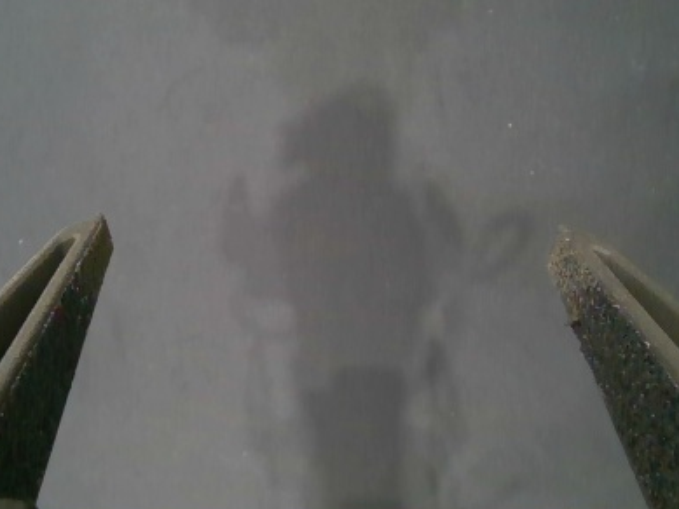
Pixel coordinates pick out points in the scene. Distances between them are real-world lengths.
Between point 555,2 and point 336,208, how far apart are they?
151mm

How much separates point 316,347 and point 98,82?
196 millimetres

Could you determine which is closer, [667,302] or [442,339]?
[667,302]

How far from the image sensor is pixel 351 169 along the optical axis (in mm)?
313

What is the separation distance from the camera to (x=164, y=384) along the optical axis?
13.66 inches

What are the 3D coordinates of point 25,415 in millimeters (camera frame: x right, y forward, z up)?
(-46, 78, -24)

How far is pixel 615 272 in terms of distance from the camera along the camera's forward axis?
0.112 meters

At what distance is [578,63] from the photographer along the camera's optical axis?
30.0 centimetres

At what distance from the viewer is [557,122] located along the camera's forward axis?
0.307 meters

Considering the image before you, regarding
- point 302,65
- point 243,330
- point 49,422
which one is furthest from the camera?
point 243,330

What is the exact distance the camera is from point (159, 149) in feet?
1.015

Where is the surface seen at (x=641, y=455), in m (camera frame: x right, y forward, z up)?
(0.049, 0.097, -0.033)

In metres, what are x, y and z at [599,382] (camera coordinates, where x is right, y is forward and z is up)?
(0.048, 0.111, -0.024)

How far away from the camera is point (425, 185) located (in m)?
0.315

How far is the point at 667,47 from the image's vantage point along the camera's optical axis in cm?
29.9

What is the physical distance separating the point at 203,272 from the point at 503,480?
0.738ft

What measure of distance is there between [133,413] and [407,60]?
0.883 ft

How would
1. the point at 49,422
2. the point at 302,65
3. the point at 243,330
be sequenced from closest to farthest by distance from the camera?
the point at 49,422 → the point at 302,65 → the point at 243,330

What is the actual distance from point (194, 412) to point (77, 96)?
202 mm

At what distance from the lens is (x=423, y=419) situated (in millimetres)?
351

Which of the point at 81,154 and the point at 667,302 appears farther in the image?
the point at 81,154

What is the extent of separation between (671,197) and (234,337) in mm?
252
